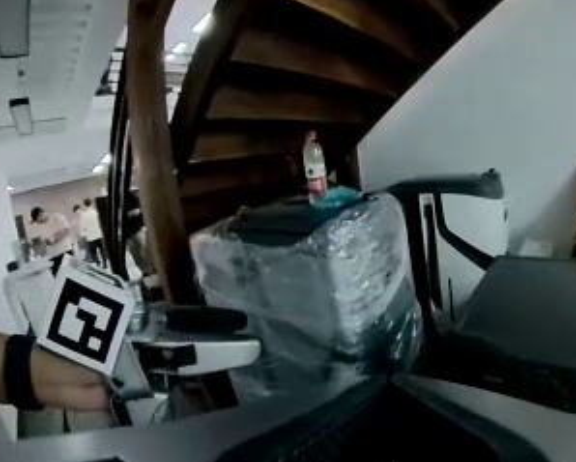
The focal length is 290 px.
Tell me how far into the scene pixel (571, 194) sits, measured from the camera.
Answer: 1.073 meters.
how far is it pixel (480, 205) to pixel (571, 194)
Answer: 0.670 meters.
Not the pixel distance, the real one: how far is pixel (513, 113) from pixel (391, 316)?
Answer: 1.349 meters.
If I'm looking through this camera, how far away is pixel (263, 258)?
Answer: 0.781 meters.
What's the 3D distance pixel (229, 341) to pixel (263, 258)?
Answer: 0.522 meters.
